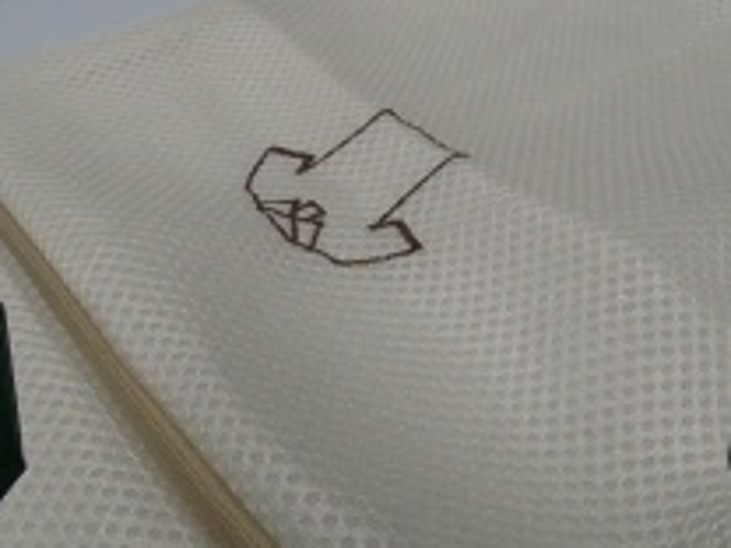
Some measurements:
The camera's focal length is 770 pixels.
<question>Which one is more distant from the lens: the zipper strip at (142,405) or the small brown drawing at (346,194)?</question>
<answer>small brown drawing</answer>
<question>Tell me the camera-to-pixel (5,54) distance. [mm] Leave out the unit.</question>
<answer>307</answer>
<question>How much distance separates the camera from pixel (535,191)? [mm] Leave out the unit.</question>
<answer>214</answer>
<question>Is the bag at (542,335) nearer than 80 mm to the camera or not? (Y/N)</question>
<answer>N</answer>
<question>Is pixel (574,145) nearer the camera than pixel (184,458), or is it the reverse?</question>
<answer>pixel (184,458)</answer>
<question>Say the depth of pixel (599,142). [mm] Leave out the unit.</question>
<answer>239</answer>
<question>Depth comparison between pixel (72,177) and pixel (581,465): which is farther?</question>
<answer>pixel (72,177)</answer>
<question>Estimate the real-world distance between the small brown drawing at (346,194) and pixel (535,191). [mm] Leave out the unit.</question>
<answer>53</answer>
